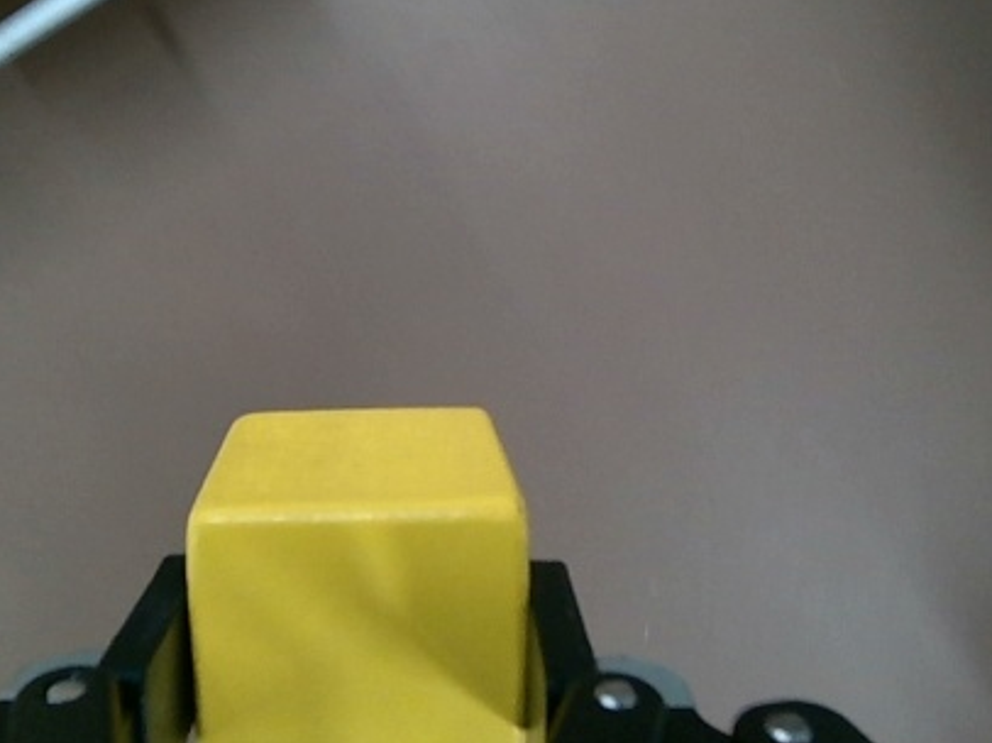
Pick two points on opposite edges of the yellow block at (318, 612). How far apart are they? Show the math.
Real size ≈ 5.0 cm
Opposite edges: (192, 618), (527, 603)
Apparent size = sqrt((527 - 192)^2 + (618 - 603)^2) = 335 px
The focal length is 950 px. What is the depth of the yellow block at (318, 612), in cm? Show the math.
Depth = focal length * real size / apparent size = 950 * 5.0 / 335 = 14.2 cm
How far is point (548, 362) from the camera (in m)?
0.574
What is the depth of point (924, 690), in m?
0.601
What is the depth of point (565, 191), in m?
0.562
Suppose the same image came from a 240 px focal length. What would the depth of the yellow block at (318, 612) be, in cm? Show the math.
Depth = focal length * real size / apparent size = 240 * 5.0 / 335 = 3.6 cm
